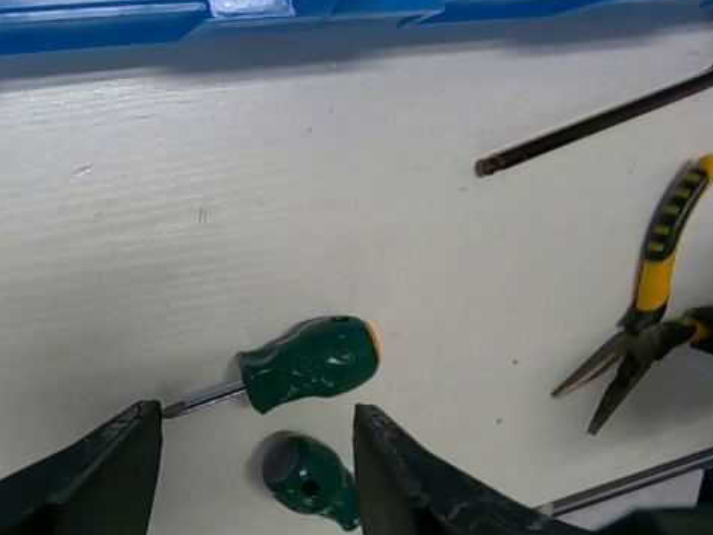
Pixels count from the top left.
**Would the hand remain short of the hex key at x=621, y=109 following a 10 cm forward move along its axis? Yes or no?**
Yes.

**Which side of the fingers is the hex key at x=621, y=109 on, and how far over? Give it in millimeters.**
Looks like 174 mm right.

